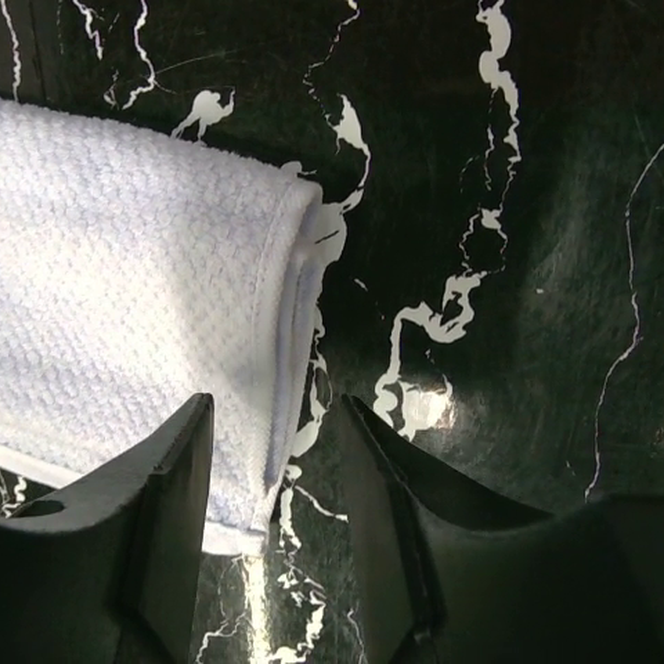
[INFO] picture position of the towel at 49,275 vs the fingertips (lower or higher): higher
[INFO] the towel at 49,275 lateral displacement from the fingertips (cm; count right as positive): -7.1
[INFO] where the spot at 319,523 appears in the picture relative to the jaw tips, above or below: below
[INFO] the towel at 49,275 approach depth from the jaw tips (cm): 4.3
